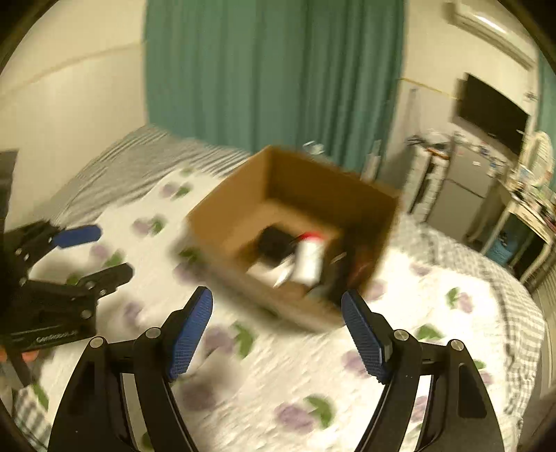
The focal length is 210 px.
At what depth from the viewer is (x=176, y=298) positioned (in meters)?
0.28

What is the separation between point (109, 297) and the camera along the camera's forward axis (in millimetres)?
243

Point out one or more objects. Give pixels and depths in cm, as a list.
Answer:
- brown cardboard box (236, 215): 34.5 cm
- red cap (311, 236): 31.4 cm

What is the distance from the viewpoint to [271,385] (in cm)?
20.7

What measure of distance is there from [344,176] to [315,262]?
0.13 m

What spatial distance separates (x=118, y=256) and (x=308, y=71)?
7.267ft

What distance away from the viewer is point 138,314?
24.3cm

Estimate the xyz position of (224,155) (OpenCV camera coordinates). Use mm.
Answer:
(-149, -218, 565)

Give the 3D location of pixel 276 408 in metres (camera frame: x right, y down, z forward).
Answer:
(-0.001, 0.197, 0.182)

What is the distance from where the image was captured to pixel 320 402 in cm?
18.8

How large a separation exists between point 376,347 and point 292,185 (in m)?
0.32

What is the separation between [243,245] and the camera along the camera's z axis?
343 mm

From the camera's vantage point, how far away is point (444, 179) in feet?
3.94

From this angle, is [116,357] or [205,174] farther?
[205,174]

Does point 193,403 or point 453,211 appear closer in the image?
point 193,403

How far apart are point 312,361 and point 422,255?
28.2 centimetres

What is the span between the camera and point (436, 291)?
284mm

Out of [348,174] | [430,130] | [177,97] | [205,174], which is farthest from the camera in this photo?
[430,130]
